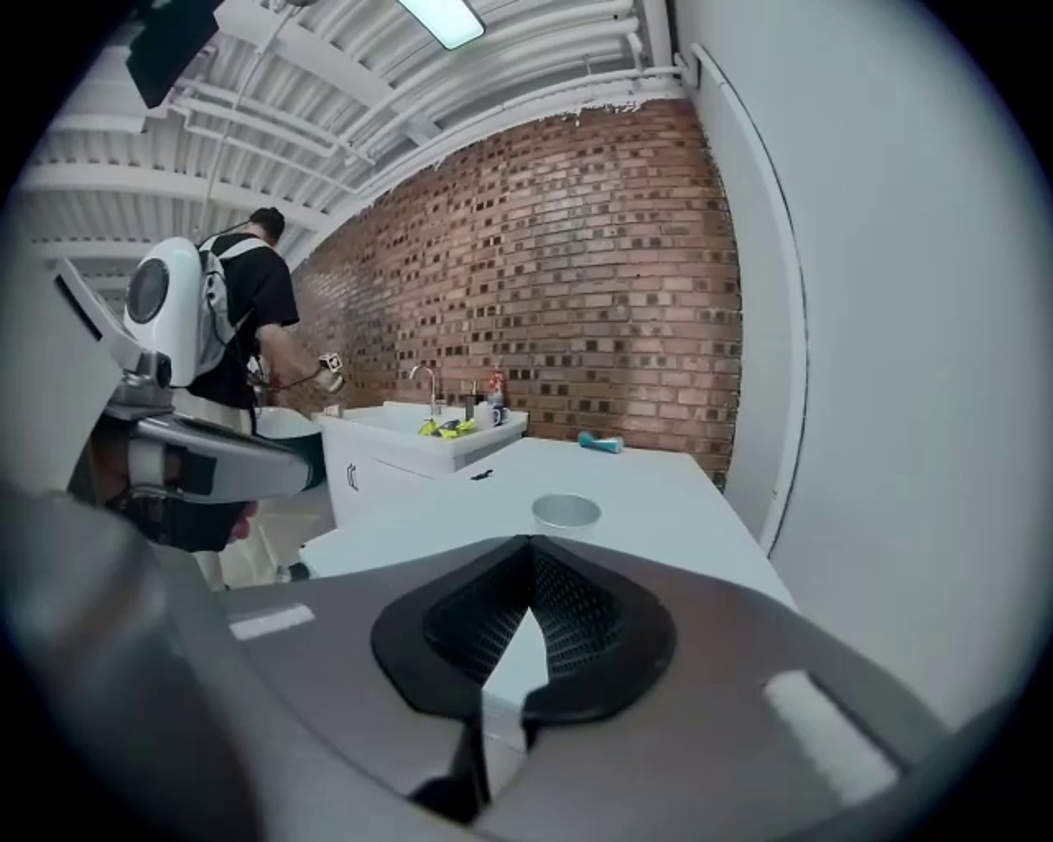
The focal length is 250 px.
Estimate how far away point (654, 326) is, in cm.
83.7
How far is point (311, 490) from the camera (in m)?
1.796
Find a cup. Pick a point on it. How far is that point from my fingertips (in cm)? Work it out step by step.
Where the fingertips would meet: at (513, 532), depth: about 10.7 cm
Cup: at (561, 515), depth: about 26.4 cm
Forward = object depth - fingertip depth = 26.4 - 10.7 = 15.7 cm
Right of the fingertips: about 4.4 cm
Down from the fingertips: about 5.9 cm
Total distance = sqrt(forward^2 + right^2 + down^2) = sqrt(15.7^2 + 4.4^2 + 5.9^2) = 17.3 cm
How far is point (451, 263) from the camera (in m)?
1.179
